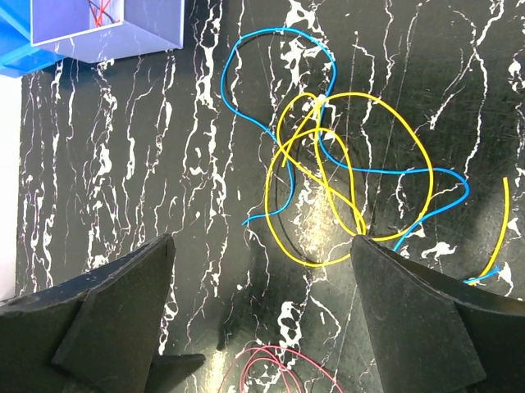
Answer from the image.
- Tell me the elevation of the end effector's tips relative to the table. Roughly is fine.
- About 14 cm.
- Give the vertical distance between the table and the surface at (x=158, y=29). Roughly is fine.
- About 3 cm.
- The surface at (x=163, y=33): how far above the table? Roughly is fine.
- About 3 cm.
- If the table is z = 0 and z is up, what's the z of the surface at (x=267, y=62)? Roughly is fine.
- About 0 cm.
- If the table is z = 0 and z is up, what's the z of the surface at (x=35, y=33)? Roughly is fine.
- About 7 cm.
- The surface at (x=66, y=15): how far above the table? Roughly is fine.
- About 4 cm.
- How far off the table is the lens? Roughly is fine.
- About 27 cm.
